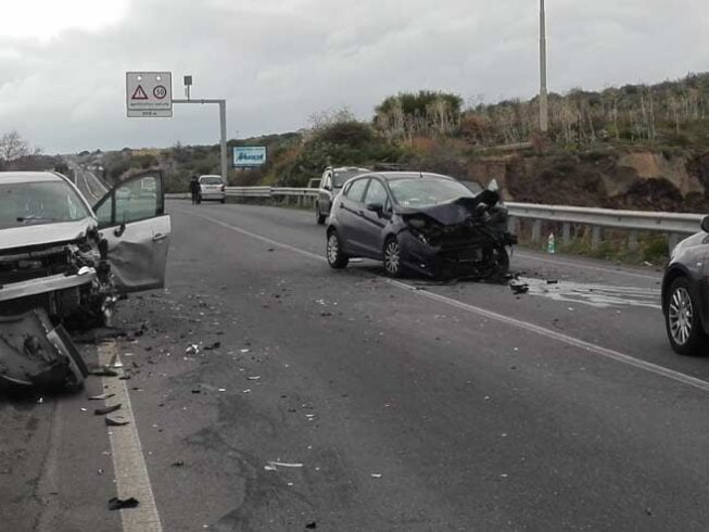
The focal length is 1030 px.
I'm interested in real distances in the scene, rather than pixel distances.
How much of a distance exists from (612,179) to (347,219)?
13.6m

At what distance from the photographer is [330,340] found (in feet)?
34.6

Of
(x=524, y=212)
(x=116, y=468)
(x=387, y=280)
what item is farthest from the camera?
(x=524, y=212)

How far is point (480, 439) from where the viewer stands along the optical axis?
663cm

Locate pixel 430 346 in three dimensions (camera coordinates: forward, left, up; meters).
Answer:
(10.03, -0.74, -0.79)

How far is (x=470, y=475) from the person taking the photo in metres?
5.88

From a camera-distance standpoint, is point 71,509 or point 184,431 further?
point 184,431

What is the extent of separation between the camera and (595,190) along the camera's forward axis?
28897 mm

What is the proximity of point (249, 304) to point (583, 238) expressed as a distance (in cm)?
1065

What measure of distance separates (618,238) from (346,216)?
25.0 ft

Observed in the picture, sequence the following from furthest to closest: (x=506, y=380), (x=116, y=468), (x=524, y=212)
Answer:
(x=524, y=212)
(x=506, y=380)
(x=116, y=468)

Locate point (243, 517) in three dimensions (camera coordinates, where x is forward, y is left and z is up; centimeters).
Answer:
(529, 57, -129)

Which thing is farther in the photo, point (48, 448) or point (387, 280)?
point (387, 280)

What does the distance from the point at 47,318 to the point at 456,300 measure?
20.1 feet

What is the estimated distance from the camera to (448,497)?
5490 mm

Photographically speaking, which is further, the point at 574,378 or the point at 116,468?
the point at 574,378

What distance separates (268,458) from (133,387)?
2.57 m

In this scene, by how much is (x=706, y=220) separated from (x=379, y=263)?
10607 mm

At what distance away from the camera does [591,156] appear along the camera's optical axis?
1151 inches

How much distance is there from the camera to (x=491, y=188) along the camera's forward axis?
14.7m

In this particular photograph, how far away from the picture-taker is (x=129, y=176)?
11736mm

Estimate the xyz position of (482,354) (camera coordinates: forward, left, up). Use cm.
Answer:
(955, -118, -82)

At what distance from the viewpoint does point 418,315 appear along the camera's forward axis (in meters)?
12.1
